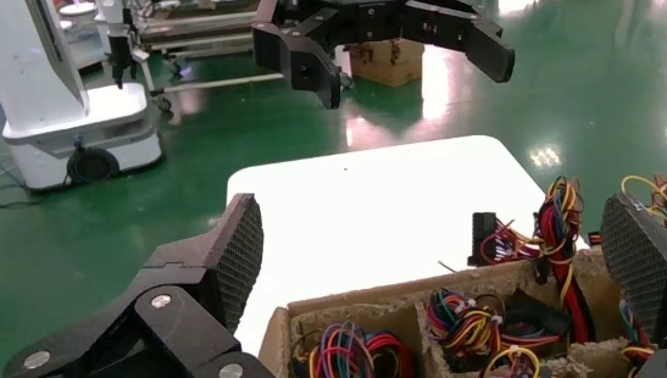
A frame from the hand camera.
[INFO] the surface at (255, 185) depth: 1.0m.
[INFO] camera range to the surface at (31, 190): 2.4m.
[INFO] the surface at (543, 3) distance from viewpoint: 3.9m.
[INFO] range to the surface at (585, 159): 2.2m.
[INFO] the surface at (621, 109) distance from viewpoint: 2.5m.
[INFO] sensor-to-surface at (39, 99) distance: 2.1m.
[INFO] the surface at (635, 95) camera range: 2.6m.
